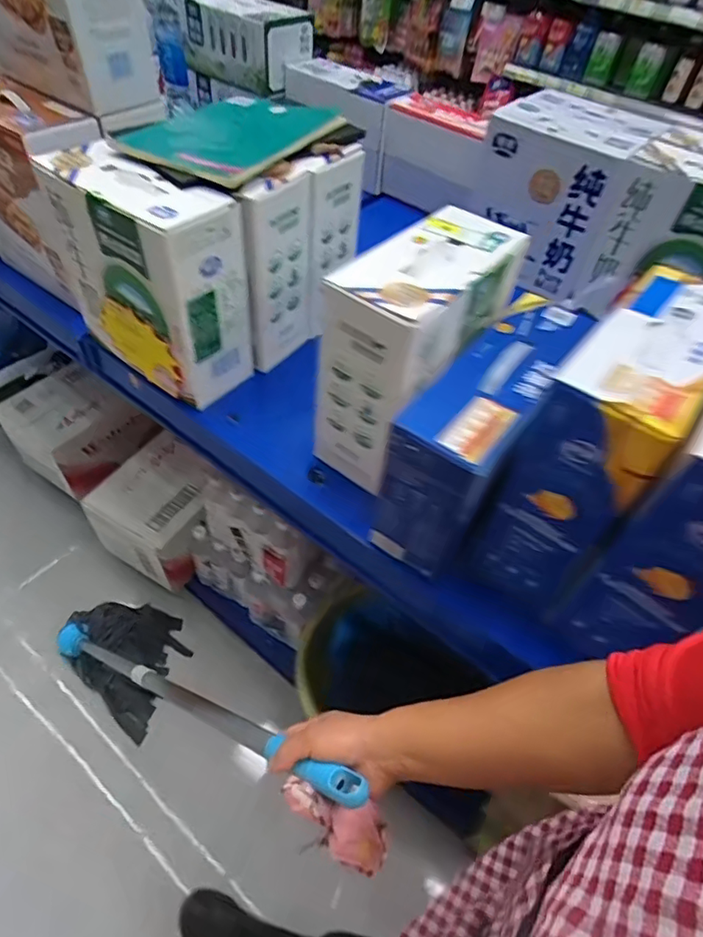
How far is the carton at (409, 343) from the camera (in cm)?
71.1
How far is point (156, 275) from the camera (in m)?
0.73
